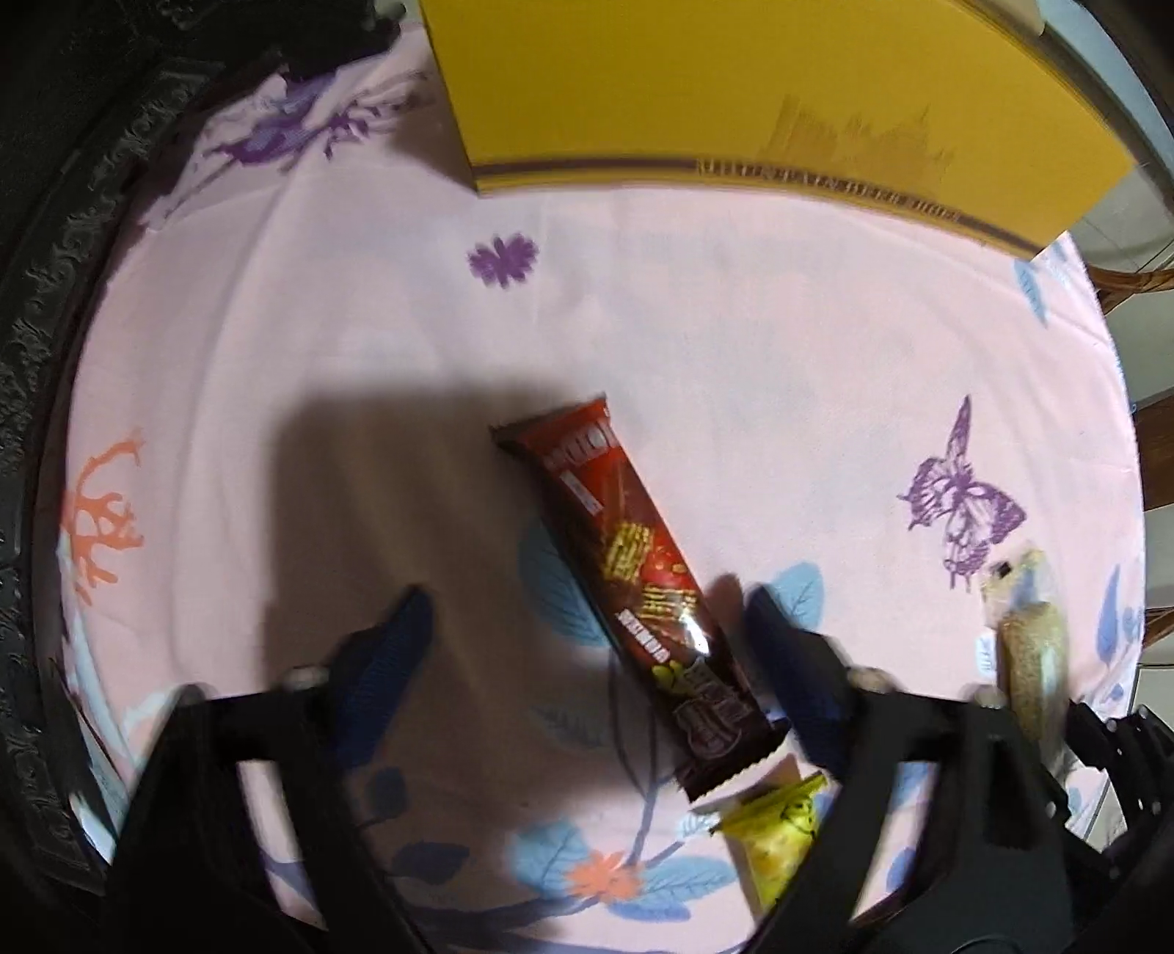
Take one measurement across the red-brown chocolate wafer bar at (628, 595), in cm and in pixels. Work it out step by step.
Actual size ≈ 2.8 cm
Edge pixels: (596, 613), (687, 565)
Apparent size = √((687 - 596)² + (613 - 565)²) = 103 px
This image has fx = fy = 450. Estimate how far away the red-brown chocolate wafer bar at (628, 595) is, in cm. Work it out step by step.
Depth = focal length × actual size / apparent size = 450 × 2.8 / 103 = 12.2 cm
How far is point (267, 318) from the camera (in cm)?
15.5
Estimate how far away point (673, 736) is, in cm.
10.9
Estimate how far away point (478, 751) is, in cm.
11.8
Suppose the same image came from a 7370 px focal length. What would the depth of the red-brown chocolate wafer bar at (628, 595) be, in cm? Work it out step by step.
Depth = focal length × actual size / apparent size = 7370 × 2.8 / 103 = 200.3 cm
